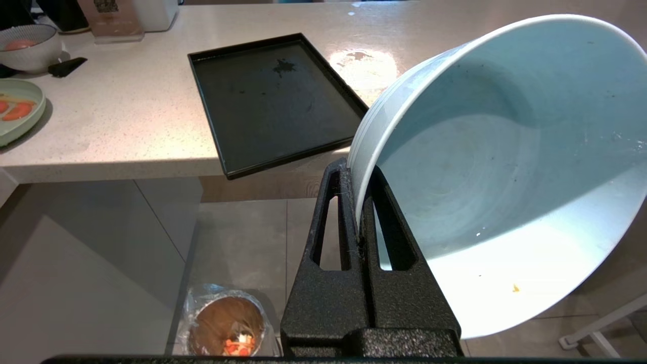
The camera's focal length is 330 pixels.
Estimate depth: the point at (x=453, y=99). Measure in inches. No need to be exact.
7 inches
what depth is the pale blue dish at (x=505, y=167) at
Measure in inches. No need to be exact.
8 inches
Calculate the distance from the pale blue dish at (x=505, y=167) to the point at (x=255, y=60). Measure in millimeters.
566 millimeters
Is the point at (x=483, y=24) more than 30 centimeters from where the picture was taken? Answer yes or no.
yes
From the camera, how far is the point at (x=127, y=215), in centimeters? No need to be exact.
81 centimeters
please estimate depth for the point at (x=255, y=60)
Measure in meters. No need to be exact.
0.65 meters
